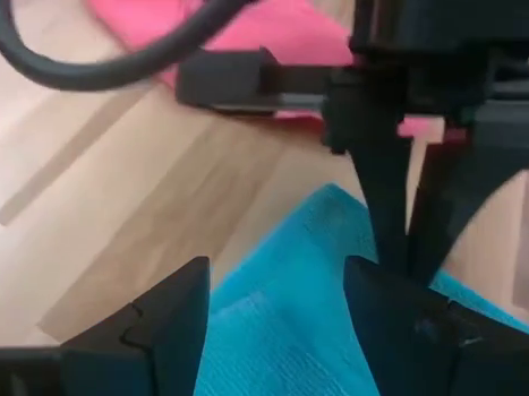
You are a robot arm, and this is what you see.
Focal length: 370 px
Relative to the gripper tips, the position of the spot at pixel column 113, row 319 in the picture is lower.
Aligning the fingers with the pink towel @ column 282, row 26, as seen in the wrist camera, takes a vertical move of 82 mm up.
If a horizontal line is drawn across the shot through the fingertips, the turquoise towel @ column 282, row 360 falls below it.
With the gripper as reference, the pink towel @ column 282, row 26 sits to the right.
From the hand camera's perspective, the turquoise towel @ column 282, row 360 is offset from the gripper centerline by 54 mm down.
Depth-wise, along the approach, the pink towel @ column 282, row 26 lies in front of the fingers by 184 mm.
